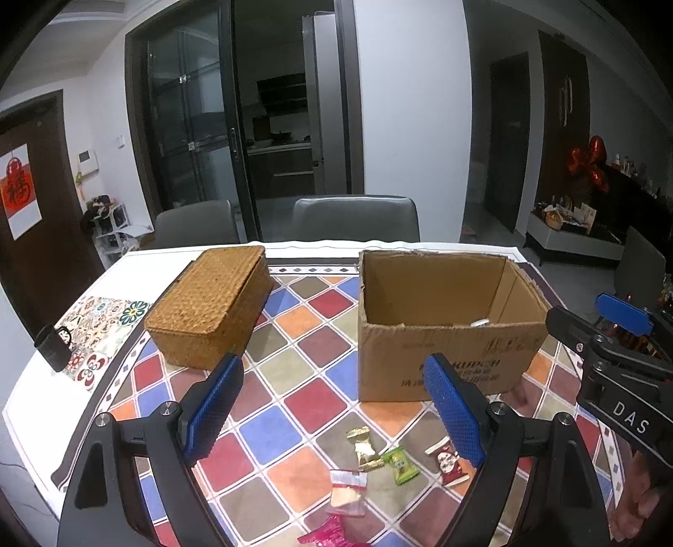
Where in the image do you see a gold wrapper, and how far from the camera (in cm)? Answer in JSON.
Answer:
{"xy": [363, 446], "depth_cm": 26.4}

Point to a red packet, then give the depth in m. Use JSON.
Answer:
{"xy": [450, 461], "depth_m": 0.224}

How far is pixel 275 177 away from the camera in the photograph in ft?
10.46

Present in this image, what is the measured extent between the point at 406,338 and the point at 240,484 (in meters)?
0.26

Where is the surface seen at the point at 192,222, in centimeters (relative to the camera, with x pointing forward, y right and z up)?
(82.7, -51.3, 23.3)

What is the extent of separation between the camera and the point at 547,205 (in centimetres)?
165.7

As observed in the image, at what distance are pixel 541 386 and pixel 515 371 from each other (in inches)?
4.49

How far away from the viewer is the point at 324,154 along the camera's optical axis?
4.741 feet

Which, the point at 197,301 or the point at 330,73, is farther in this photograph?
the point at 330,73

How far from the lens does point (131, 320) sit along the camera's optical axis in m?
0.49

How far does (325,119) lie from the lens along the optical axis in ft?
4.22

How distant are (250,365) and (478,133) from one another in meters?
3.70

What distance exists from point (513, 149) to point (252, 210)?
9.167 feet

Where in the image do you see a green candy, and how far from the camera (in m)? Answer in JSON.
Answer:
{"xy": [402, 461], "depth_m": 0.239}

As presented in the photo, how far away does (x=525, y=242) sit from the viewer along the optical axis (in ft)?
6.70

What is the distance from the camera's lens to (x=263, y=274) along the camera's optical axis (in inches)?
19.69

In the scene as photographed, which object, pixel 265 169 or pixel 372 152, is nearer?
pixel 372 152

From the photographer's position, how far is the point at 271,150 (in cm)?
298.2

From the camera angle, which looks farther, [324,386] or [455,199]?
[455,199]

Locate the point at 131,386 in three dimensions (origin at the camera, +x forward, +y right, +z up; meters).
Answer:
(0.337, -0.365, -0.181)

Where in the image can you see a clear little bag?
(347, 490)

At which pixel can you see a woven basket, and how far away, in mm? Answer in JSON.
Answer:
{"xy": [210, 307], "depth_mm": 364}
